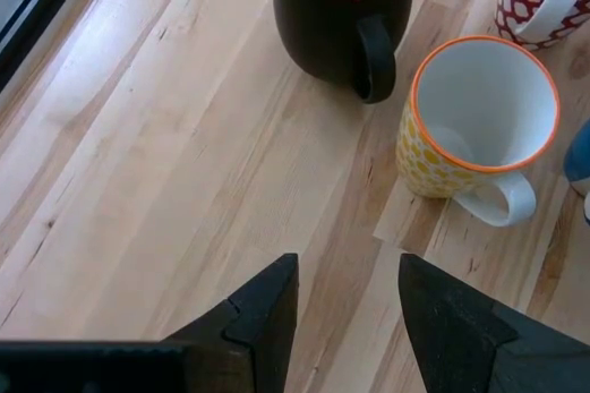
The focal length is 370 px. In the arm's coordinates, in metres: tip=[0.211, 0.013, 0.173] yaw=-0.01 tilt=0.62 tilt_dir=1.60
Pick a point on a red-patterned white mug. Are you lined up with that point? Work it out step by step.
Red-patterned white mug: at (536, 22)
Going straight down, the gripper lands at: (341, 294)
Offset right in the image: about 0.141 m
Offset up in the image: about 0.185 m
Image right, in the arm's axes = (cos(yaw), sin(yaw)) = (cos(-0.01), sin(-0.01)) = (1.000, -0.010)
Image up, in the arm's axes = (-sin(yaw), cos(yaw)) = (0.010, 1.000)
Move = offset right * image right + offset up * image up = 0.141 * (1.000, -0.010) + 0.185 * (0.010, 1.000) = (0.143, 0.184) m
Goal = tip + move = (0.211, 0.013) + (0.143, 0.184) = (0.354, 0.197) m
Length of the move = sqrt(0.143^2 + 0.184^2) = 0.233 m
Lined up (within 0.02 m)? 0.233 >= 0.02, so no
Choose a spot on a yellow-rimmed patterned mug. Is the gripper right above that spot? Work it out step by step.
Yellow-rimmed patterned mug: at (480, 118)
Going straight down, the gripper lands at: (341, 294)
Offset right in the image: about 0.105 m
Offset up in the image: about 0.125 m
Image right, in the arm's axes = (cos(yaw), sin(yaw)) = (cos(-0.01), sin(-0.01)) = (1.000, -0.010)
Image up, in the arm's axes = (-sin(yaw), cos(yaw)) = (0.010, 1.000)
Move = offset right * image right + offset up * image up = 0.105 * (1.000, -0.010) + 0.125 * (0.010, 1.000) = (0.106, 0.124) m
Goal = tip + move = (0.211, 0.013) + (0.106, 0.124) = (0.317, 0.137) m
Length of the move = sqrt(0.106^2 + 0.124^2) = 0.163 m
Lined up (within 0.02 m)? 0.163 >= 0.02, so no
